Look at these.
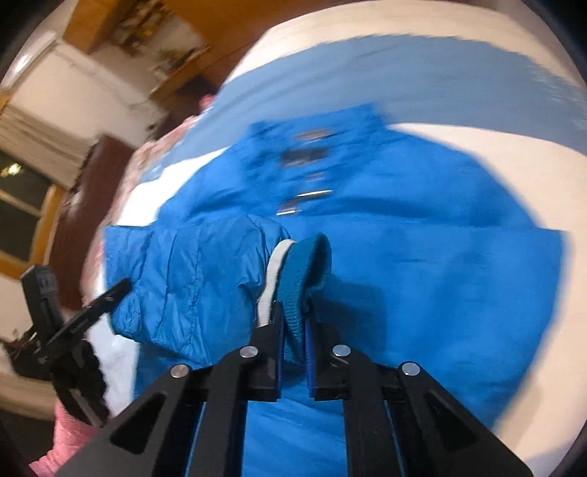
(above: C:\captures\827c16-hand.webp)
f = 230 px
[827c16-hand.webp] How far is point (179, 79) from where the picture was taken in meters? 1.640
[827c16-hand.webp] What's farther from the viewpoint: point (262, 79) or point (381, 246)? point (262, 79)
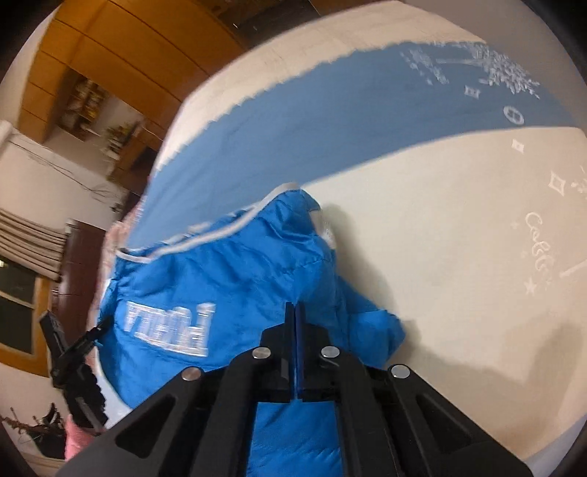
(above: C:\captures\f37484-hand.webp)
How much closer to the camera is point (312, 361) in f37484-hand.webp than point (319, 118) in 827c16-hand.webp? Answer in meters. 0.169
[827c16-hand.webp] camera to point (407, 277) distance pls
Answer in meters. 0.156
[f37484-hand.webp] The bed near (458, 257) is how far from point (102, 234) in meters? 2.840
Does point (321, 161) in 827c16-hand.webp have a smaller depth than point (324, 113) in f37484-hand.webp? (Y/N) Y
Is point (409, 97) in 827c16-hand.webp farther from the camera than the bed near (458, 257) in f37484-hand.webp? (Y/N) Y
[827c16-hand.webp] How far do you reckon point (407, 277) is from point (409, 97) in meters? 0.231
